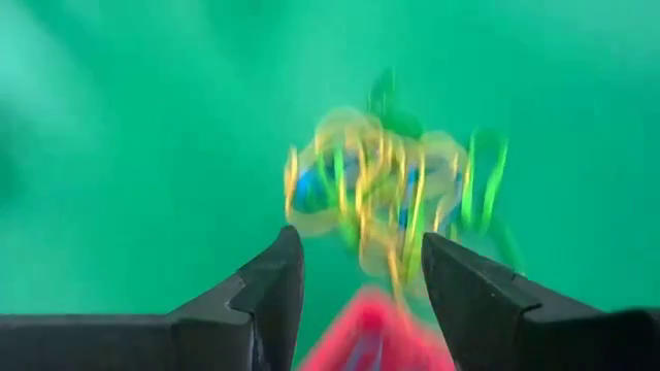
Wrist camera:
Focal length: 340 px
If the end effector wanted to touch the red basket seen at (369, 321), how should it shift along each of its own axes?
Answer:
Right by 0.7 cm, down by 6.8 cm, forward by 4.0 cm.
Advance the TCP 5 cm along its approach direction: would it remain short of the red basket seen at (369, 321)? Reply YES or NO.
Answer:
NO.
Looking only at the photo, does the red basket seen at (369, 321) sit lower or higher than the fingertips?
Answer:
Lower.
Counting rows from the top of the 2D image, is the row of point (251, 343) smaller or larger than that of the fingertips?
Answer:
Larger.
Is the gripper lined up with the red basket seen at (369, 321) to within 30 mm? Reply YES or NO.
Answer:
NO.
